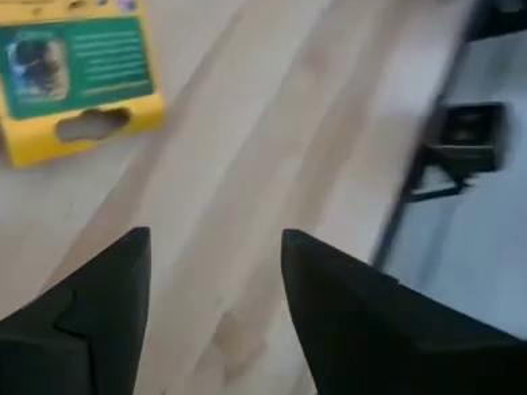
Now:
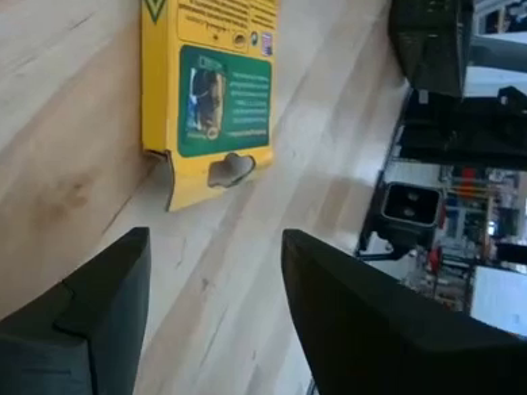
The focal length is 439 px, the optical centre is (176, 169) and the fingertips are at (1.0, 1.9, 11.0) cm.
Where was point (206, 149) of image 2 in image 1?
[51, 109]
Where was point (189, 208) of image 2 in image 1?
[53, 163]
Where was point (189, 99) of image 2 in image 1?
[13, 71]
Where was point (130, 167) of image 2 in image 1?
out of view
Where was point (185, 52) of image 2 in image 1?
out of view
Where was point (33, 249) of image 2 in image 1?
out of view
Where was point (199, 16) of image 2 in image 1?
out of view
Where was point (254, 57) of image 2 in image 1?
[105, 16]
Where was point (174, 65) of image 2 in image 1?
out of view
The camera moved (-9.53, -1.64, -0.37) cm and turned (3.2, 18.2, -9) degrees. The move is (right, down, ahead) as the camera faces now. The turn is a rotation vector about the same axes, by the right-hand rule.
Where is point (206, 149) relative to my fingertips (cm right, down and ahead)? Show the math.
Match in image 1: (51, 109)
Lens distortion: small
With the camera's turn undone = (51, 109) rotated by (-3.2, -18.2, 9) degrees = (-107, 93)
Parallax in x = -107 - 206 = -313 px
Pixels from centre = -107 - 176 = -283 px
Depth = (focal length * move right - pixels from centre * move ahead) / parallax = (439 * (-9.53) - (-283) * (-0.37)) / (-313) = (-4183.67 - 104.71) / (-313) = -4288.38 / (-313) = 13.7 cm
Right of the camera = (x - centre x) * depth / focal length = (206 - 176) * 13.7 / 439 = 0.9 cm
Down from the camera = (y - centre y) * depth / focal length = (149 - 169) * 13.7 / 439 = -0.6 cm
Offset = (right, down, depth) - fingertips = (0.9, -0.6, 13.7) - (1.0, 1.9, 11.0) = (-0.1, -2.5, 2.7) cm
Between the fingers? no
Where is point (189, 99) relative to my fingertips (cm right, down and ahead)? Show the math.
Match in image 1: (13, 71)
Lens distortion: small
With the camera's turn undone = (13, 71) rotated by (-3.2, -18.2, 9) degrees = (-149, 40)
Parallax in x = -149 - 189 = -338 px
Pixels from centre = -149 - 176 = -325 px
Depth = (focal length * move right - pixels from centre * move ahead) / parallax = (439 * (-9.53) - (-325) * (-0.37)) / (-338) = (-4183.67 - 120.25) / (-338) = -4303.92 / (-338) = 12.7 cm
Right of the camera = (x - centre x) * depth / focal length = (189 - 176) * 12.7 / 439 = 0.4 cm
Down from the camera = (y - centre y) * depth / focal length = (99 - 169) * 12.7 / 439 = -2.0 cm
Offset = (right, down, depth) - fingertips = (0.4, -2.0, 12.7) - (1.0, 1.9, 11.0) = (-0.6, -3.9, 1.7) cm
Between the fingers? no
